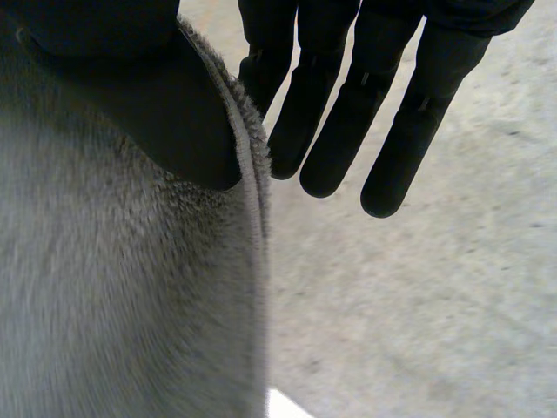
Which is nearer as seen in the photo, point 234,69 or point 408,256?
point 408,256

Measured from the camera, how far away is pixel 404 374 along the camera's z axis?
541 mm

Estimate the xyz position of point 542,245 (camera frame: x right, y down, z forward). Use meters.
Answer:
(0.395, 0.058, 0.502)

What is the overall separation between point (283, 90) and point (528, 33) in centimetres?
41.8

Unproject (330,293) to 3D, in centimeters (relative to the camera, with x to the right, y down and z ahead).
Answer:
(9.6, 15.2, 59.9)

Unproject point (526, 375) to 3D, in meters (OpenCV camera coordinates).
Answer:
(0.359, 0.243, 0.487)

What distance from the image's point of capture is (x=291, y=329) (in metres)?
0.61

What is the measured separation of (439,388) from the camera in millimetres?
522

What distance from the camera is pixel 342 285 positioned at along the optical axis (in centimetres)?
59.4

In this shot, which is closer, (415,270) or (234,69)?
(415,270)

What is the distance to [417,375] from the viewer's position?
0.54 meters

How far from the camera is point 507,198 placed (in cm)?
52.6

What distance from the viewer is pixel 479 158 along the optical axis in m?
0.55

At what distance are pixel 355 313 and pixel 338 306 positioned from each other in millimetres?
31

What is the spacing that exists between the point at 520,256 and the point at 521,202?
0.08 meters

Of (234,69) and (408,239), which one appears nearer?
(408,239)

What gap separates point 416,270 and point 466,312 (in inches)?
3.65

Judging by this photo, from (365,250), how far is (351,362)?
0.19 m

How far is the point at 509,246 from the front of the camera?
1.694ft

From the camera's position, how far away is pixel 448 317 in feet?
1.74

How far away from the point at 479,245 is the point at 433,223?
7.4 cm
